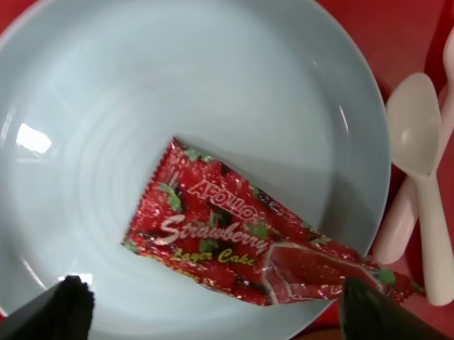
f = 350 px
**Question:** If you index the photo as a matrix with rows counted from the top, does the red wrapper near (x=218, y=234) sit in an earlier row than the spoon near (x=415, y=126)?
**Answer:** no

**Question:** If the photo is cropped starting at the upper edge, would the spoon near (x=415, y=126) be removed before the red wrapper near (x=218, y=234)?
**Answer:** yes

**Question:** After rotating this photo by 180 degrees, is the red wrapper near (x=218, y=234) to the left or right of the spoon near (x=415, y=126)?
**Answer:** right

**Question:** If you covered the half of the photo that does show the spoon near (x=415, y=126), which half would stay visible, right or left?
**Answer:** left

